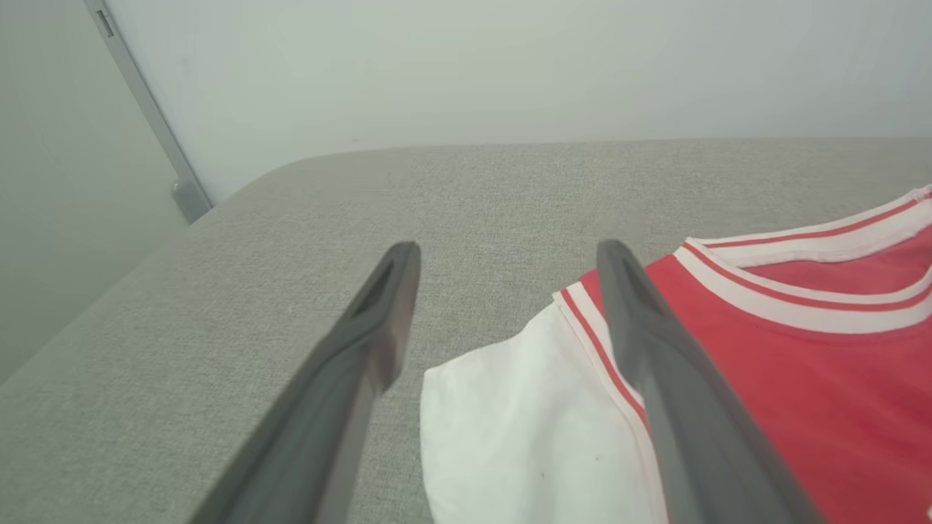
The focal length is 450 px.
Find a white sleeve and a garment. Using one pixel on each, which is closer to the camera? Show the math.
White sleeve: at (537, 487), depth ~ 17.1 cm
Garment: at (899, 325), depth ~ 19.7 cm
Comparison: 17.1 < 19.7
Closer to the camera: white sleeve
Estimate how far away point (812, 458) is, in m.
0.159
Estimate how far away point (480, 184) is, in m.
0.382
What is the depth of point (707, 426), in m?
0.062
